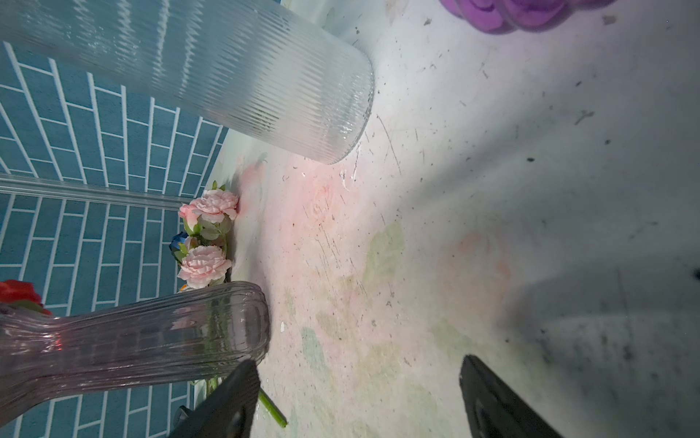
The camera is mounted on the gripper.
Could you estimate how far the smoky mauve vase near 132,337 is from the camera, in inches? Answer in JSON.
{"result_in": 9.6}
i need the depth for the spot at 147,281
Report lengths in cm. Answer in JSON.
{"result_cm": 69.8}
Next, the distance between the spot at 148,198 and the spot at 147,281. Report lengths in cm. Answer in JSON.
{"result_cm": 23.4}
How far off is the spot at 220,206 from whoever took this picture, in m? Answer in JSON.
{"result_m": 0.416}
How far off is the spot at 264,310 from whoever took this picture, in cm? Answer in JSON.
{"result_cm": 30.2}
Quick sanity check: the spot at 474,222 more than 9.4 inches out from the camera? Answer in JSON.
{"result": false}
